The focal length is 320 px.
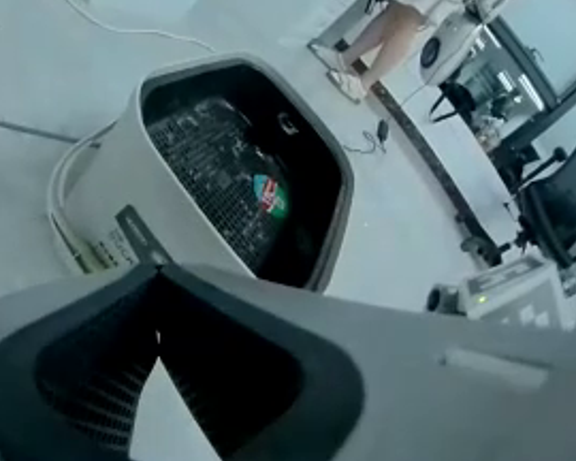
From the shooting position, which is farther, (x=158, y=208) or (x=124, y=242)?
(x=124, y=242)

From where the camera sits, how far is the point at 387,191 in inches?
52.91

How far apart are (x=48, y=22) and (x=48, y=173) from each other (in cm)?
31.2

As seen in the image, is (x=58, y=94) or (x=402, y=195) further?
(x=402, y=195)

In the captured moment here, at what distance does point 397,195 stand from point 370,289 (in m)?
0.69

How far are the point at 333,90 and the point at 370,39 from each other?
2.062 ft

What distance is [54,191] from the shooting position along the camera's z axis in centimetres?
30.5

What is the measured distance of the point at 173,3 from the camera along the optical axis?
63.6 cm

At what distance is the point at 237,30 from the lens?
99.2 cm

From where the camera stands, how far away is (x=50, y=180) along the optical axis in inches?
12.17

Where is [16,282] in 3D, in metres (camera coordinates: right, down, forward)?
(-0.253, 0.075, 0.255)

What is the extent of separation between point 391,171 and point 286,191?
1252mm

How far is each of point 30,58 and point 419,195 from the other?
1.81m

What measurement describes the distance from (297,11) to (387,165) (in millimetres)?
798

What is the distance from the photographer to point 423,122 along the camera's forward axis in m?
2.42

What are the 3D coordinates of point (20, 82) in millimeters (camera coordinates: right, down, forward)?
(-355, -181, 297)

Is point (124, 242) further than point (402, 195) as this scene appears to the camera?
No

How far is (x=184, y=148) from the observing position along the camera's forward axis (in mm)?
299

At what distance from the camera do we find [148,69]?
1.726 ft

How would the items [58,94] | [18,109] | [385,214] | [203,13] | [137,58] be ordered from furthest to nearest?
[385,214]
[203,13]
[137,58]
[58,94]
[18,109]

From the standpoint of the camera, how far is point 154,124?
10.55 inches

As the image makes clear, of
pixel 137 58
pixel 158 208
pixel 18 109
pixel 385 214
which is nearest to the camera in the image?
pixel 158 208

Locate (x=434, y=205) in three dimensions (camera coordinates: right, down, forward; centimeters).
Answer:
(84.5, -10.3, 198.4)
